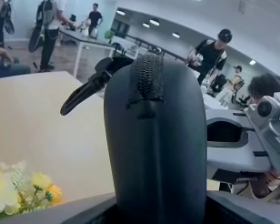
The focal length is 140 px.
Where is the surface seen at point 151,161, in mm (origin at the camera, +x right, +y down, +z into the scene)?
(5, 26, 68)

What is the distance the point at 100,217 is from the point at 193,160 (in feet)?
0.217

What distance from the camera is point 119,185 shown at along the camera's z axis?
0.078m

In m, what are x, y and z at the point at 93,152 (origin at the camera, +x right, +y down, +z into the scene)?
(-0.138, 0.115, 0.388)

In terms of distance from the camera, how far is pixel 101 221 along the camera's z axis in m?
0.070

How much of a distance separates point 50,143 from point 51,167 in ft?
0.279

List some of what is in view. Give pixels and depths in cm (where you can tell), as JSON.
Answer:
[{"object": "closed zipper", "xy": [148, 79], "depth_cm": 7.5}, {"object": "black strap", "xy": [87, 91]}]

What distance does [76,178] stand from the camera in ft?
0.996

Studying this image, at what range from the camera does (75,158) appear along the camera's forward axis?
1.154 feet

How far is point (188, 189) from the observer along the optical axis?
0.068 meters

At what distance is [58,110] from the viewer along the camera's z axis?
1.628 ft

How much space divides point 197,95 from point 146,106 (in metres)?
0.033

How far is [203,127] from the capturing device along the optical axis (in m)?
0.076

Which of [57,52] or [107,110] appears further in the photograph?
[57,52]

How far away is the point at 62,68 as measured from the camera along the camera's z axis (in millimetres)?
2702

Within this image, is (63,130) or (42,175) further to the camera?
(63,130)

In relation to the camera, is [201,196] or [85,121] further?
[85,121]

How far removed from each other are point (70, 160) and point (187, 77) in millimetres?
370
